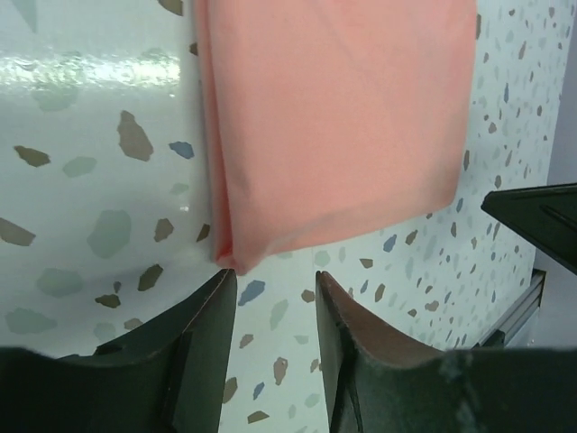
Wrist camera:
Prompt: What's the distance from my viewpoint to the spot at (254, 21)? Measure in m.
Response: 0.155 m

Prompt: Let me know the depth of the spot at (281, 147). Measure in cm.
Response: 17.0 cm

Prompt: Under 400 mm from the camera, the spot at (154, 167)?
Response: yes

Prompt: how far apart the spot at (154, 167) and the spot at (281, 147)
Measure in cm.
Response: 5.9 cm

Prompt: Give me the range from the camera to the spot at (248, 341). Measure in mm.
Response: 208 mm

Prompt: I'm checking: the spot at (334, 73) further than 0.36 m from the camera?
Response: no

